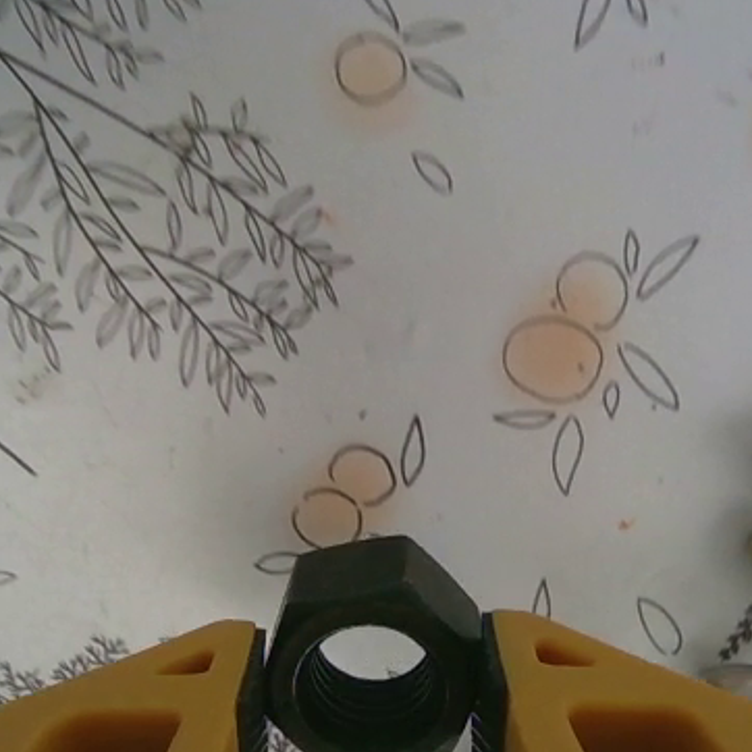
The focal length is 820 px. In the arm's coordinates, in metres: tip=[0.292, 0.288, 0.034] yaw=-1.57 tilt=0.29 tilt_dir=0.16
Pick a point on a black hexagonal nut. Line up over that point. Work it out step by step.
Black hexagonal nut: pixel (370, 588)
Where the gripper would land: (374, 643)
Gap right in the picture: about 0.000 m
Gap up in the picture: about 0.011 m
Picture right, in the arm's axes = (cos(yaw), sin(yaw)) = (cos(-1.57), sin(-1.57)) = (0.001, -1.000)
Picture up, in the arm's axes = (-sin(yaw), cos(yaw)) = (1.000, 0.001)
Move = gap right * picture right + gap up * picture up = 0.000 * (0.001, -1.000) + 0.011 * (1.000, 0.001) = (0.011, 0.000) m
Target = tip + move = (0.292, 0.288) + (0.011, 0.000) = (0.303, 0.288) m
Length of the move = sqrt(0.011^2 + 0.000^2) = 0.011 m
Lined up already (within 0.02 m)? 0.011 < 0.02, so yes
